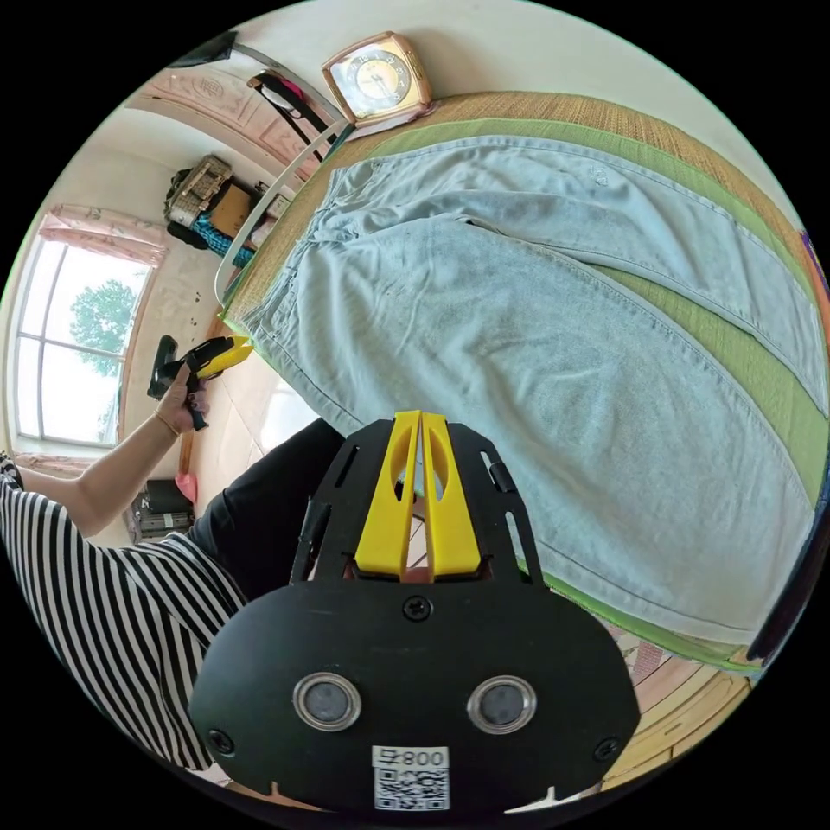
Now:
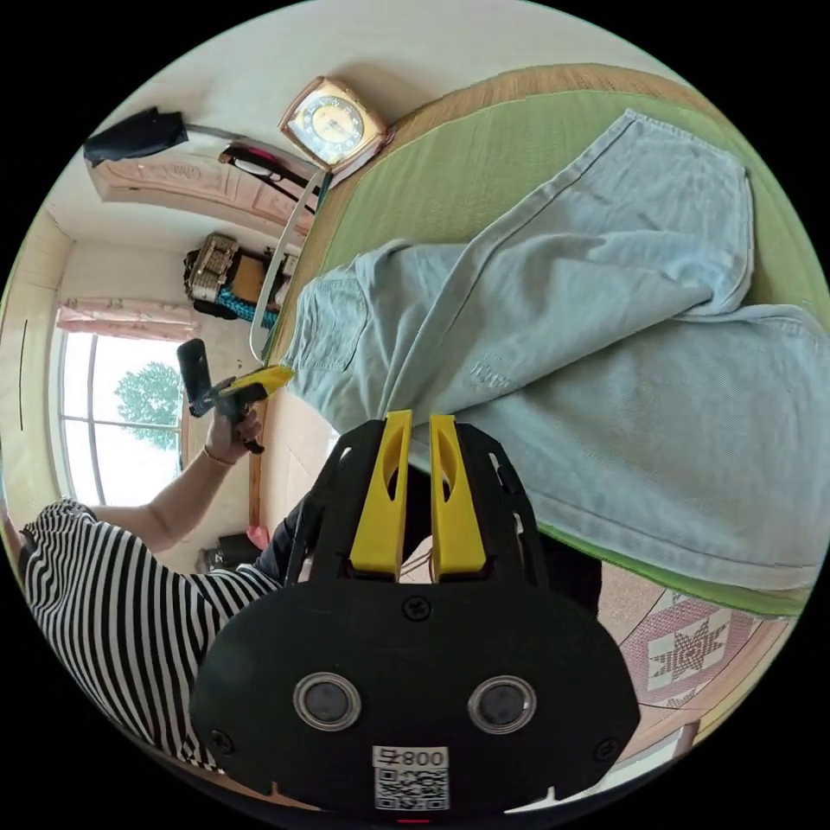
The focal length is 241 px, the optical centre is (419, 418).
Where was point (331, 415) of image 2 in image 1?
[289, 376]
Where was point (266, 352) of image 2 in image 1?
[230, 294]
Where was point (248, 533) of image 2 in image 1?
[176, 481]
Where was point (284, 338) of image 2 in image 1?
[253, 285]
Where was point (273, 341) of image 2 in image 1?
[240, 284]
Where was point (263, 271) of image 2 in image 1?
[248, 206]
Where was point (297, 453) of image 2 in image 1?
[239, 404]
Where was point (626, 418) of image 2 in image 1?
[581, 456]
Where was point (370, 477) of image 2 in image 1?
moved
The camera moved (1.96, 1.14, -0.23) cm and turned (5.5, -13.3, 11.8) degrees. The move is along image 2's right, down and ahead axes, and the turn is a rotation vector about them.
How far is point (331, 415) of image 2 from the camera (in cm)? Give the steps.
Match in image 1: (289, 376)
Lens distortion: too large to triangulate
Depth by eye: about 28.9 cm
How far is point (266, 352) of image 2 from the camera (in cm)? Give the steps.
Match in image 1: (230, 294)
Lens distortion: too large to triangulate
Depth by eye: about 57.1 cm
